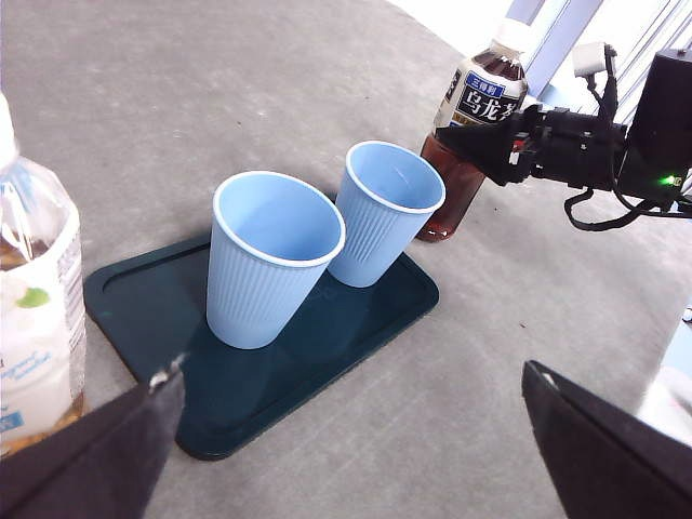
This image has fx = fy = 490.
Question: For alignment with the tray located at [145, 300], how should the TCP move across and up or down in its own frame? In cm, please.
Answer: Aligning the claw with the tray located at [145, 300] in the gripper frame takes 15.5 cm to the left and 8.4 cm down.

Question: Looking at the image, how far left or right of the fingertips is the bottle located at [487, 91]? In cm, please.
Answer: In the left-right direction, the bottle located at [487, 91] is displaced from the claw by 11.3 cm to the right.

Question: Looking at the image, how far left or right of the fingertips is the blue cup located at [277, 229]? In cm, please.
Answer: In the left-right direction, the blue cup located at [277, 229] is displaced from the claw by 5.8 cm to the left.

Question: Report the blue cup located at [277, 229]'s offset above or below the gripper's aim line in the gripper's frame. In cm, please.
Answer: For the arm to point straight at the blue cup located at [277, 229], its up/down shift in the end effector's frame is 3.5 cm down.

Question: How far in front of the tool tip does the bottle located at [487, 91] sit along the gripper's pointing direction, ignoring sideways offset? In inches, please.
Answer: To be level with the bottle located at [487, 91], the gripper must still advance 13.4 in.

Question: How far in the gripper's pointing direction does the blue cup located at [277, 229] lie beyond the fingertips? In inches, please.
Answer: The blue cup located at [277, 229] lies ahead of the gripper tips, along the gripper axis, by 9.6 in.

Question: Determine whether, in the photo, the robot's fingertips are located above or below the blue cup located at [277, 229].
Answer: In the photo, the robot's fingertips are below the blue cup located at [277, 229].

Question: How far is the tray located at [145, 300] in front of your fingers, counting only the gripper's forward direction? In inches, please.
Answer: The forward distance from the fingertips along the tool axis to the tray located at [145, 300] is 8.9 in.

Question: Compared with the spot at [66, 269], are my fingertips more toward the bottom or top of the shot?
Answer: The fingertips are closer to the bottom edge than the spot at [66, 269].

